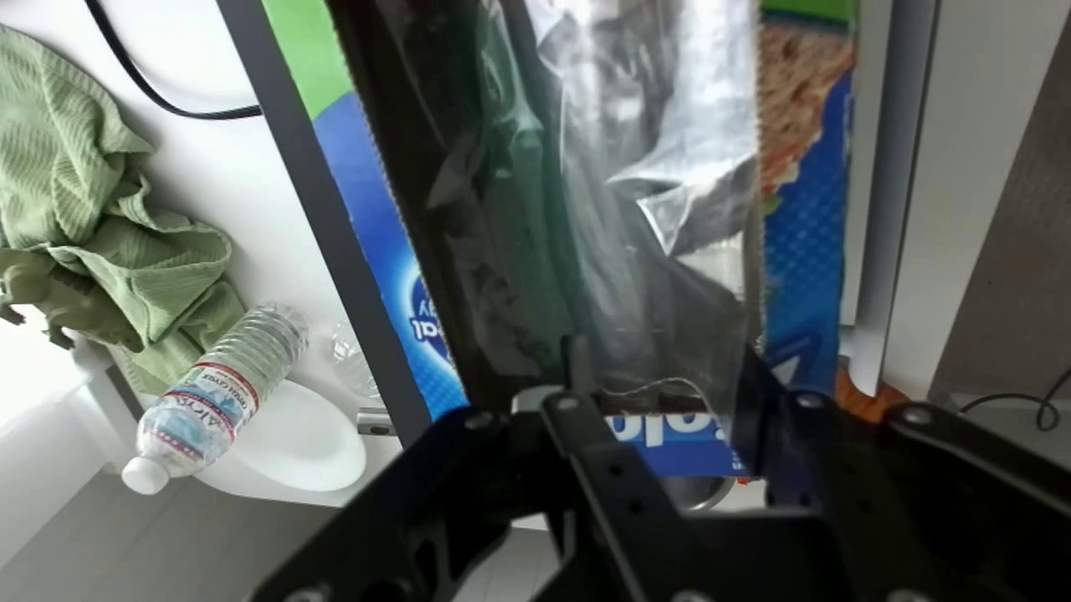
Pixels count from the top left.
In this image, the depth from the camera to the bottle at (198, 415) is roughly 45.9cm.
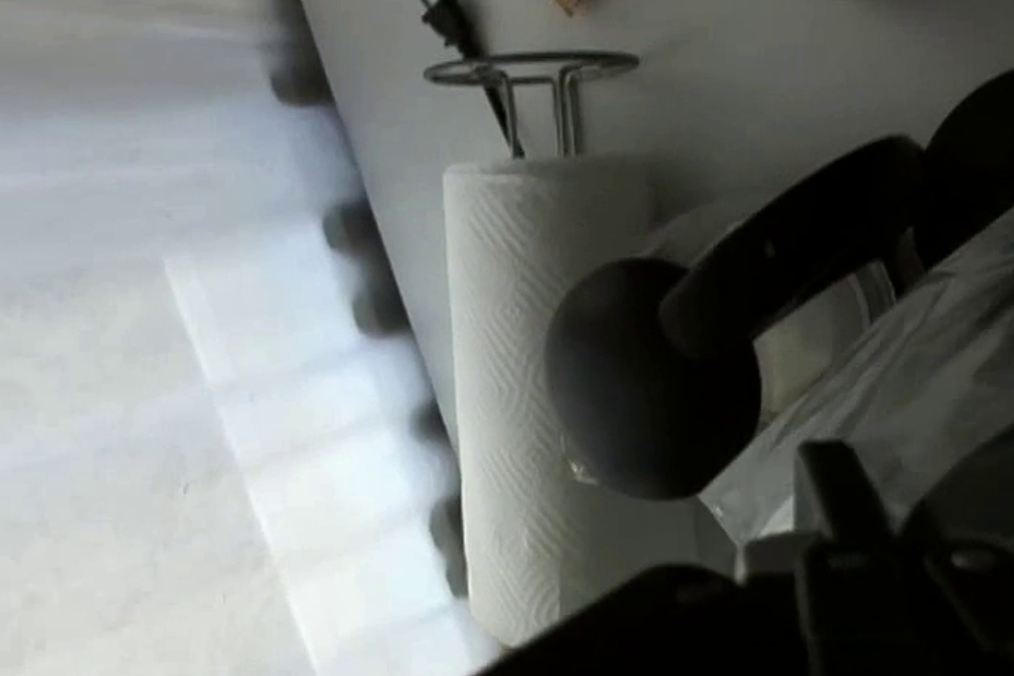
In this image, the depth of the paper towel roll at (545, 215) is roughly 61.7cm.
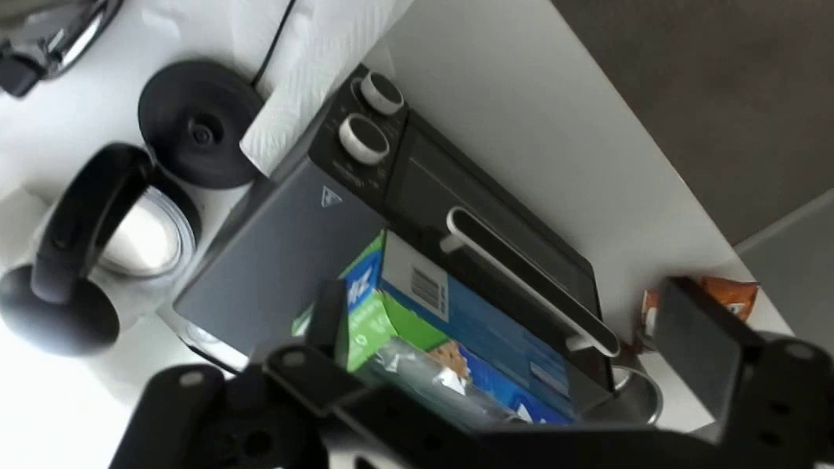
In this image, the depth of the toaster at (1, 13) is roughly 40.9cm.
